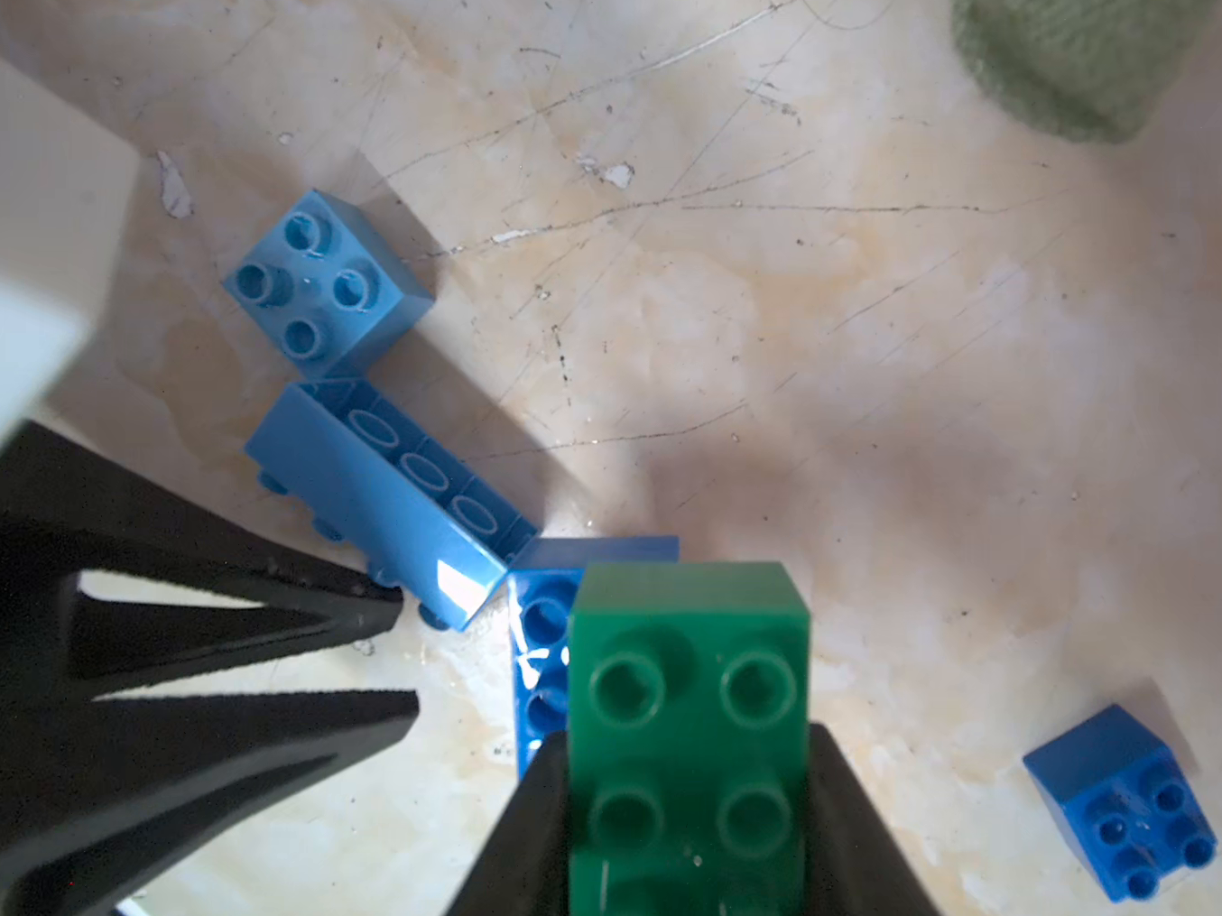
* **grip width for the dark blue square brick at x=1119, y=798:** 0.033m
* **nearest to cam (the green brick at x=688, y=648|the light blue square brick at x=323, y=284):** the green brick
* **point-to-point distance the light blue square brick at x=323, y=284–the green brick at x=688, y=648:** 0.126m
